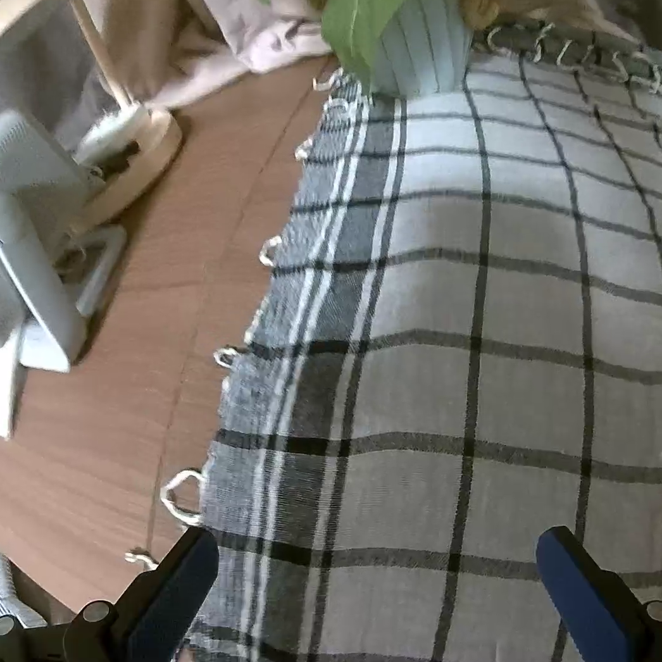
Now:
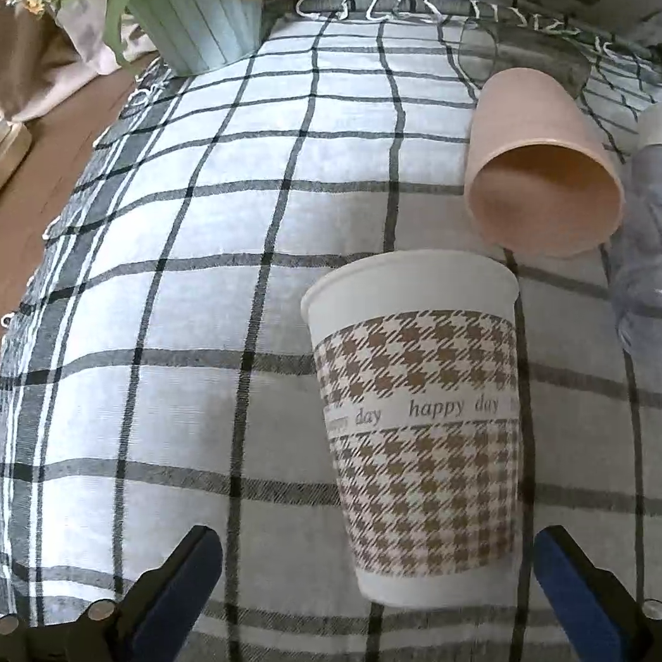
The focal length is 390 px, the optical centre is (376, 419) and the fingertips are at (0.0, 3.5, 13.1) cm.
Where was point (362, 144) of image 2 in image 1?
[633, 245]
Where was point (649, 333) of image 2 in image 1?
out of view
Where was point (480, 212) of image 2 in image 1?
out of view
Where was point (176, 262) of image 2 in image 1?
[496, 346]
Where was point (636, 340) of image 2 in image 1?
out of view
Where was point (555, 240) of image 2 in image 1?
out of view
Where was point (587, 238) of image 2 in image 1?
out of view
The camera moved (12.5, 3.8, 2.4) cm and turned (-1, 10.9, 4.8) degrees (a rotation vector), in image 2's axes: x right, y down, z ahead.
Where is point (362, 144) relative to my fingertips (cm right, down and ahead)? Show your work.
In image 1: (633, 245)
Lens distortion: too large to triangulate
Depth by eye ≈ 19.3 cm
Right of the camera ≈ -0.9 cm
Down from the camera ≈ -16.6 cm
From the fingertips = (right, down, depth) - fingertips = (-0.9, -16.6, 19.3) - (0.0, 3.5, 13.1) = (-0.9, -20.1, 6.2) cm
If I closed now, would that point be between the fingertips? no
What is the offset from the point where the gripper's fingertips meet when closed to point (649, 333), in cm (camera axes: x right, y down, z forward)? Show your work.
In image 1: out of view, so can't triangulate
Depth by eye ≈ 14.3 cm
Right of the camera ≈ 12.5 cm
Down from the camera ≈ -3.9 cm
From the fingertips = (right, down, depth) - fingertips = (12.5, -3.9, 14.3) - (0.0, 3.5, 13.1) = (12.5, -7.4, 1.2) cm
If I closed now, would that point be between the fingertips? no
